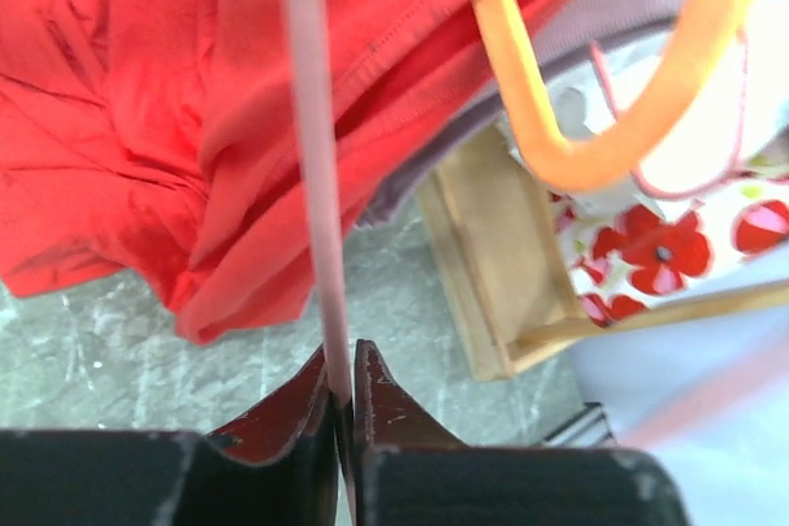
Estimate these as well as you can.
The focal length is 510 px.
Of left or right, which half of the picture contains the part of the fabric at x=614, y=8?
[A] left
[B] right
[B] right

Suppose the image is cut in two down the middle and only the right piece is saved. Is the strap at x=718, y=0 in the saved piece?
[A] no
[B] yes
[B] yes

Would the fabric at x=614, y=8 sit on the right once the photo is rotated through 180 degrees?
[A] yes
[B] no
[B] no

